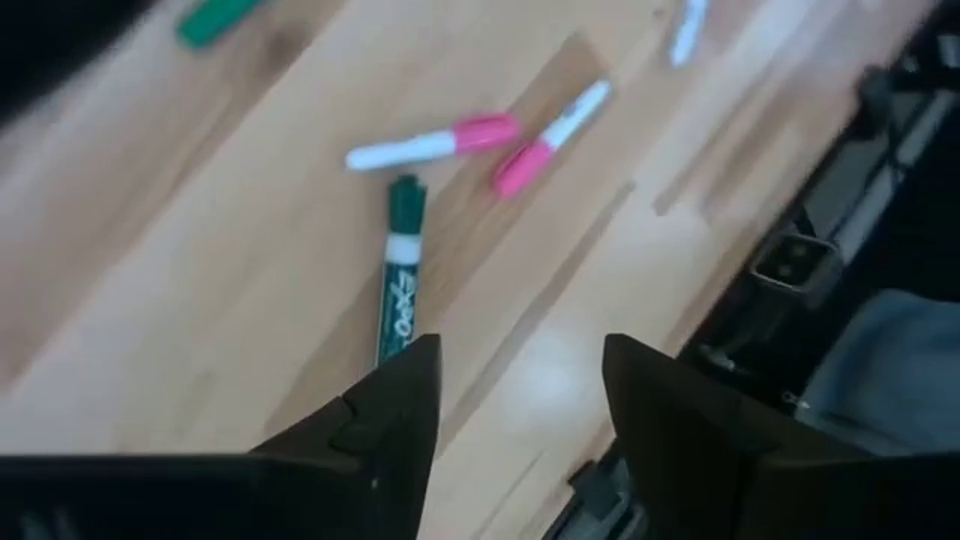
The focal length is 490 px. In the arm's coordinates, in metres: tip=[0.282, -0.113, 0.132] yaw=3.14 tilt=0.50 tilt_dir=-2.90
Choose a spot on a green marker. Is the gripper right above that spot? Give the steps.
Green marker: at (399, 293)
Where the gripper would land: (365, 253)
Gap right in the image ~ 0.012 m
Gap up in the image ~ -0.018 m
Image right, in the arm's axes = (cos(yaw), sin(yaw)) = (cos(3.14), sin(3.14)) = (-1.000, 0.002)
Image up, in the arm's axes = (-sin(yaw), cos(yaw)) = (-0.002, -1.000)
Move = gap right * image right + gap up * image up = 0.012 * (-1.000, 0.002) + (-0.018) * (-0.002, -1.000) = (-0.012, 0.018) m
New position = tip + move = (0.282, -0.113) + (-0.012, 0.018) = (0.270, -0.095) m
Distance to move = sqrt((-0.012)**2 + 0.018**2) = 0.022 m
Lined up (within 0.02 m)? 0.022 >= 0.02, so no
